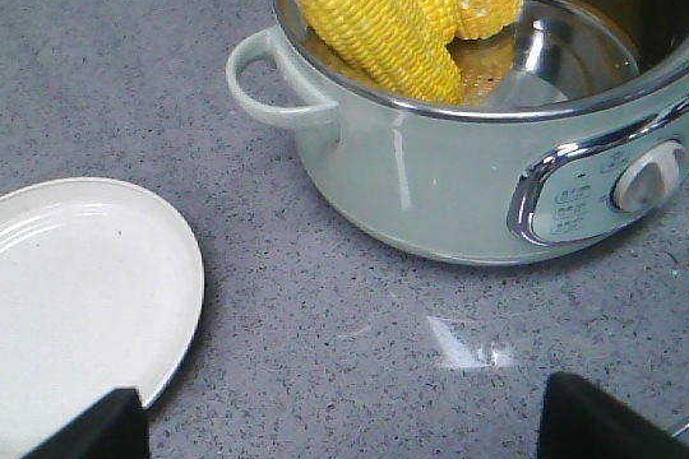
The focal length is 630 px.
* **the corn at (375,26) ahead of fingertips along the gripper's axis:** 9 inches
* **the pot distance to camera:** 11 inches
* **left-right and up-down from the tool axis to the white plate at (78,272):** 6 inches to the left, 3 inches down
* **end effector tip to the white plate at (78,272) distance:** 13 inches
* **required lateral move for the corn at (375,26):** Right
